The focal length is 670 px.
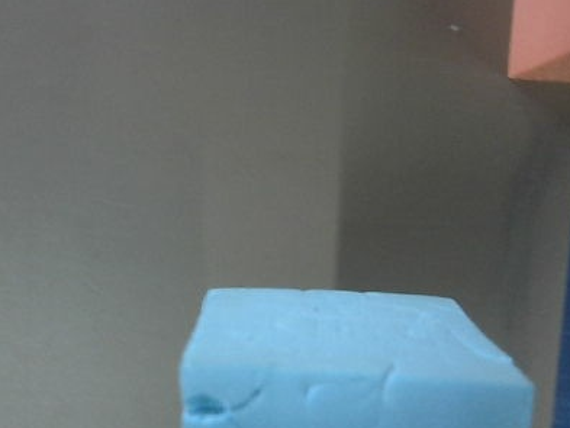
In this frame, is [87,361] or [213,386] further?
[87,361]

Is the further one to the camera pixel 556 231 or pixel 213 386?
pixel 556 231

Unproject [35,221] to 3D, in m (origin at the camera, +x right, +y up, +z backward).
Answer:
(-0.090, -0.003, -0.244)

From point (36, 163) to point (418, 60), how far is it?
14.1 cm

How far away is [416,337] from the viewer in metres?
0.132

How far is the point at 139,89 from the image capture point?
0.241 meters

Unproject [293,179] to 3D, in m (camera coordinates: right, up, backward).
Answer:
(0.003, 0.012, -0.242)

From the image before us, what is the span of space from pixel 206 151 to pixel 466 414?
0.151 meters

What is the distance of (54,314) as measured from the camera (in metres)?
0.246

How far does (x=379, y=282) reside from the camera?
24.4 cm

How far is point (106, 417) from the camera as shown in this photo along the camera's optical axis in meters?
0.248

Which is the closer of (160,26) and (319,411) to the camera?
(319,411)

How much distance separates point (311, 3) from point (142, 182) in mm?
87

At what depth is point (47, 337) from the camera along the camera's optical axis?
0.246 m

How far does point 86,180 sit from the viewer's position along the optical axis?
9.56 inches

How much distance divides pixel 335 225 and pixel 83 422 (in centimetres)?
11.9

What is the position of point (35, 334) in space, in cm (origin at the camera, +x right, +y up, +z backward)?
(-9.2, -4.4, -24.6)

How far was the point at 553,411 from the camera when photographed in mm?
246

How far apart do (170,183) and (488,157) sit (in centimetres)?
11.4

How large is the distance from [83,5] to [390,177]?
0.125 metres

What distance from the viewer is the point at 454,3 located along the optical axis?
0.238 meters
